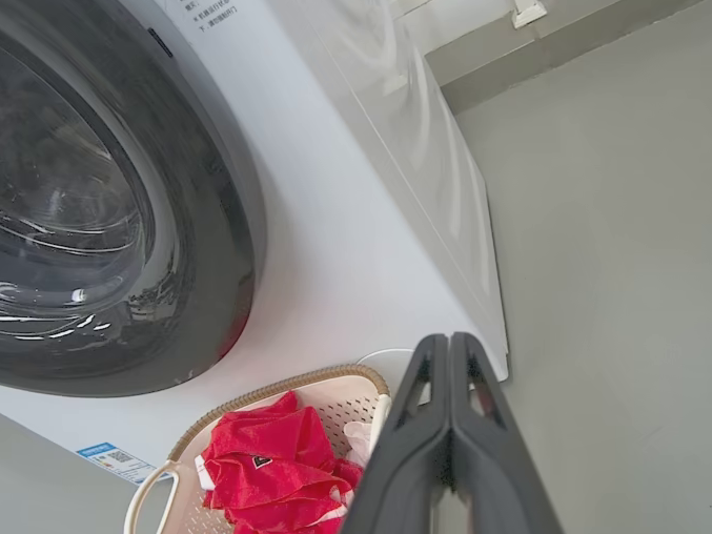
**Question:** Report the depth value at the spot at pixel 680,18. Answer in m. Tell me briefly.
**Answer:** 0.959 m, roughly.

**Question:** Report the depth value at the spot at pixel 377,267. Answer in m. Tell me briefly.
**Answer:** 0.473 m, roughly.

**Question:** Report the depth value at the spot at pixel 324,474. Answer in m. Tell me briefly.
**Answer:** 0.502 m, roughly.

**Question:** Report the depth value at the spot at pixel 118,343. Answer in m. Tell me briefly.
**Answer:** 0.534 m, roughly.

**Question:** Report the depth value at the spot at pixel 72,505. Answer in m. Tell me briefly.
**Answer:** 0.919 m, roughly.

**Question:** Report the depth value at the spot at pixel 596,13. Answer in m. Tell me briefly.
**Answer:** 1.027 m, roughly.

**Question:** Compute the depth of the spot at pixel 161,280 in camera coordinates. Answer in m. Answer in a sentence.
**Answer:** It's about 0.480 m away.

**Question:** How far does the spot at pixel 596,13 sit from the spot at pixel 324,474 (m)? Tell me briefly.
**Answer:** Just about 1.031 m.

